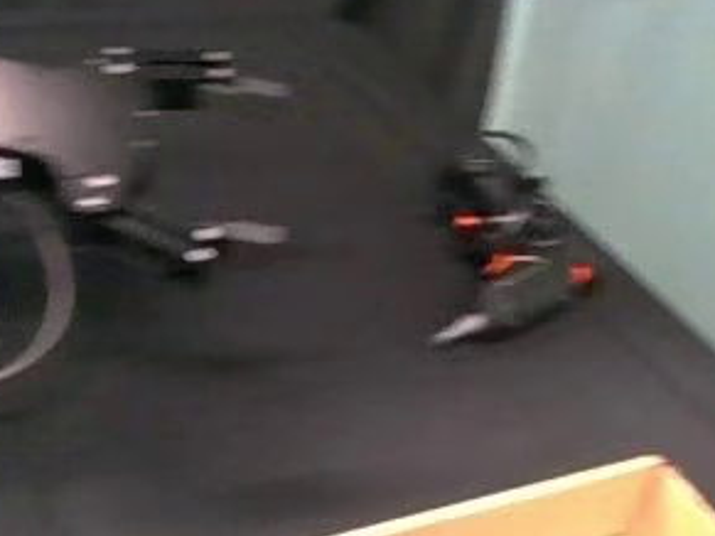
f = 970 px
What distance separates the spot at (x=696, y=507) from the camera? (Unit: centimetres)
35.8 centimetres.

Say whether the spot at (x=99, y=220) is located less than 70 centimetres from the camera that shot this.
Yes.

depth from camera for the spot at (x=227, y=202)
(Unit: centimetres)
55.3 centimetres.

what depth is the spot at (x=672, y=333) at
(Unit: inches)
20.6 inches.

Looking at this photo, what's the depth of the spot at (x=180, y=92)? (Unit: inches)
15.6 inches.

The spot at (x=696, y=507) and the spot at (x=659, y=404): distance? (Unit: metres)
0.116 metres.

